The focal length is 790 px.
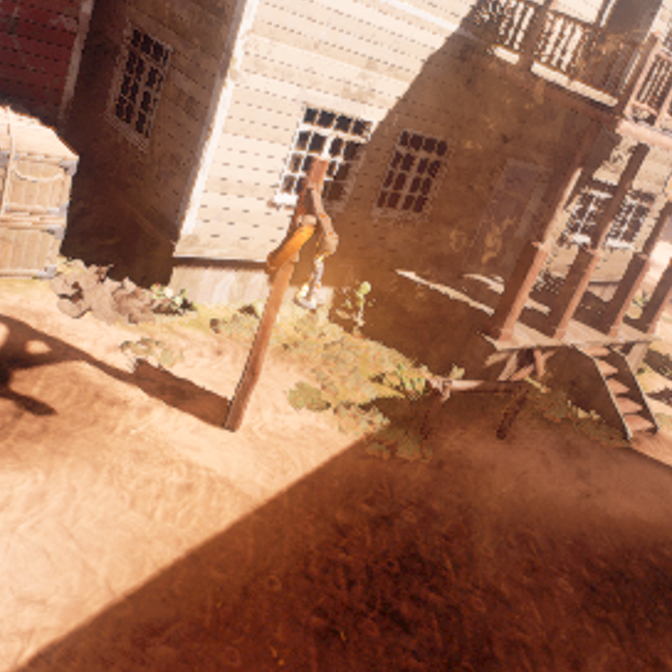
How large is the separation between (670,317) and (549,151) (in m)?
9.56

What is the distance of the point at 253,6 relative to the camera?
10160mm

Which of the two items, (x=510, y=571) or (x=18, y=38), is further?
(x=18, y=38)

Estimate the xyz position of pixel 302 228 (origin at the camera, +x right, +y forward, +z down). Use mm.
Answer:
(-267, 7458, -991)

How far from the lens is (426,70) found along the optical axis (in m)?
12.4

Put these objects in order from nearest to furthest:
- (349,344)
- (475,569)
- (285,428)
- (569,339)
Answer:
(475,569) < (285,428) < (349,344) < (569,339)

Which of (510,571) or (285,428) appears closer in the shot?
(510,571)

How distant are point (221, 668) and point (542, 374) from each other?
9.02 metres

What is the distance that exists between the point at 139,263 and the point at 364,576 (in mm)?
6531

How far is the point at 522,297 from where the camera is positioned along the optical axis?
40.3 feet

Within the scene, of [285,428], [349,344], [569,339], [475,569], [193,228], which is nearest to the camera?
[475,569]

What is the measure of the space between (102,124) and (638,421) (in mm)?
10316

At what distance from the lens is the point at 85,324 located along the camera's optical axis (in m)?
10.7

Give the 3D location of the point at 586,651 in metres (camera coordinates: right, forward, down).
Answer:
(2.65, 7.96, 3.31)

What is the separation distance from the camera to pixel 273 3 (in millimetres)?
10314

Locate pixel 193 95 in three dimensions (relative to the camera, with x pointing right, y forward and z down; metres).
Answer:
(-1.84, 11.02, -3.23)

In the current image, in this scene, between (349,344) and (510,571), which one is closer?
(510,571)

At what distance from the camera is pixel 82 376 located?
9578mm

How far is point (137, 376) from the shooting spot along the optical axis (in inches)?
393

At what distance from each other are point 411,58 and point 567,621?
8395mm

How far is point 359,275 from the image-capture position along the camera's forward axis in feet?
46.5

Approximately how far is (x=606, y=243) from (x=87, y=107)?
11833 mm

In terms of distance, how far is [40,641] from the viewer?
6193 mm
